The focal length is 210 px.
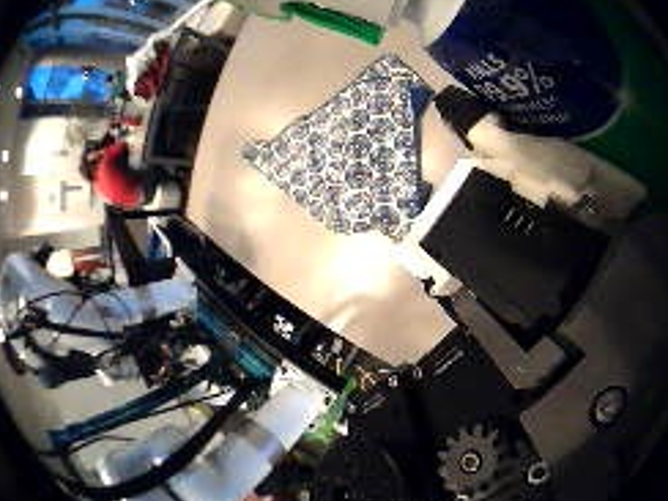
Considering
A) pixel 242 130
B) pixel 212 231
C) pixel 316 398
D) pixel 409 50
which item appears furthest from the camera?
pixel 212 231

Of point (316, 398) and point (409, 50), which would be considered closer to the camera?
point (409, 50)

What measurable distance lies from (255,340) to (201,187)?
463 millimetres

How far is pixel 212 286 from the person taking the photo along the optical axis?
0.528 metres

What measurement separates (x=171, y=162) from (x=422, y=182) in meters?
1.588

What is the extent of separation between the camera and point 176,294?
20.14 inches

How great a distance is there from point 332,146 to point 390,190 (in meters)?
0.131

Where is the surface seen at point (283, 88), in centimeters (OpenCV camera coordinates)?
(-11.3, -34.4, 36.3)

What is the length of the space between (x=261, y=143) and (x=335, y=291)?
1.086ft

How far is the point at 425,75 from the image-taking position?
0.788 feet

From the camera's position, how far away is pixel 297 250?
1.354ft

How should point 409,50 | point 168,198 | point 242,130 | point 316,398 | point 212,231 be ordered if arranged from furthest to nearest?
point 168,198
point 212,231
point 242,130
point 316,398
point 409,50

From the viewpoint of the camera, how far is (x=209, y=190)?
529 mm

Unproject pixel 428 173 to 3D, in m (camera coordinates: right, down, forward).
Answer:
(0.139, -0.111, 0.276)

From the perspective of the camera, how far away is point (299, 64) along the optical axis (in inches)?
13.18

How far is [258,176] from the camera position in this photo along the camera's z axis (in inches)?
16.97

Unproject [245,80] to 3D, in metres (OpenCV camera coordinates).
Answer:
(-0.239, -0.436, 0.412)

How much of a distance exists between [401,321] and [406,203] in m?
0.198

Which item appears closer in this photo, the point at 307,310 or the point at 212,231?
the point at 307,310

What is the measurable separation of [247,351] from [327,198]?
42.3 centimetres

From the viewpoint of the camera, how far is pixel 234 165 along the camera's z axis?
464 mm

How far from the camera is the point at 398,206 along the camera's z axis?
271mm

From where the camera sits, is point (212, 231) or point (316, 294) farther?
point (212, 231)
